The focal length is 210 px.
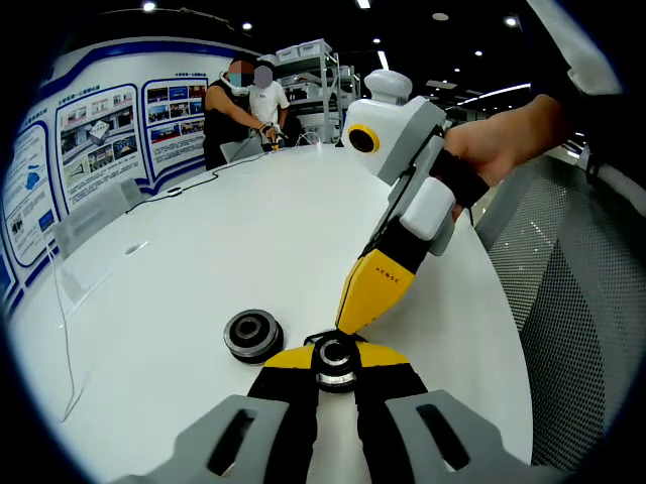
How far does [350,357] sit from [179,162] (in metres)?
2.483

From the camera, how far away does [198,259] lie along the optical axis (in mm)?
251

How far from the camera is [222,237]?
29.8cm

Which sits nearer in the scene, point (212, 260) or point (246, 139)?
point (212, 260)

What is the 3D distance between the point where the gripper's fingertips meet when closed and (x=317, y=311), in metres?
0.060

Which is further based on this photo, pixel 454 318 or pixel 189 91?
pixel 189 91

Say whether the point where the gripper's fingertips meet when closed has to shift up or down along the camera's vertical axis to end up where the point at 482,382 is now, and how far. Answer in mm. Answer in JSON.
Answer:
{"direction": "down", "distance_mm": 35}

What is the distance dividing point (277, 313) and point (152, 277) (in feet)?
0.678

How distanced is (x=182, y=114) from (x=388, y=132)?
8.258 ft

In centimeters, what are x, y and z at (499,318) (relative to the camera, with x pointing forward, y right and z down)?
(13.9, 15.0, 6.3)

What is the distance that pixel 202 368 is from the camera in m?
0.122

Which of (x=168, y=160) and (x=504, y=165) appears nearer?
(x=504, y=165)

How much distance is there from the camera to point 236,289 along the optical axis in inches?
7.83

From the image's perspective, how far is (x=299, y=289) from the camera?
0.197 metres

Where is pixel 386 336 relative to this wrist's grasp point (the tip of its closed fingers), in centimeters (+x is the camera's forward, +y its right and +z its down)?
(3.1, 3.8, 0.8)

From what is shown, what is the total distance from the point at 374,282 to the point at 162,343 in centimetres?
19.3

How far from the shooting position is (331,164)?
0.696 m

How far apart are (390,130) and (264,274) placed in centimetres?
18.0

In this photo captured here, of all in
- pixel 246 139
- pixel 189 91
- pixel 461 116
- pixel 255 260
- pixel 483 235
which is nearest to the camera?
pixel 255 260

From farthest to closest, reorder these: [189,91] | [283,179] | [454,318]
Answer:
[189,91] > [283,179] > [454,318]

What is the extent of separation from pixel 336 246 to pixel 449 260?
5.31 inches

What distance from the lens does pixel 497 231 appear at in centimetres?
24.8

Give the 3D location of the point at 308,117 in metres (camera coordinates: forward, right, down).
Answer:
(2.658, -0.320, -1.865)

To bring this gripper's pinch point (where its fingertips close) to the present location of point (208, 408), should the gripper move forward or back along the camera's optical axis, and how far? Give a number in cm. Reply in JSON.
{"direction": "back", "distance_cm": 2.1}

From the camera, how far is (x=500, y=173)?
0.405ft

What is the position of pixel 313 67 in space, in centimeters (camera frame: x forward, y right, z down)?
(184.0, -20.2, -211.3)

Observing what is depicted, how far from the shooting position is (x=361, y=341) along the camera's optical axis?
122 millimetres
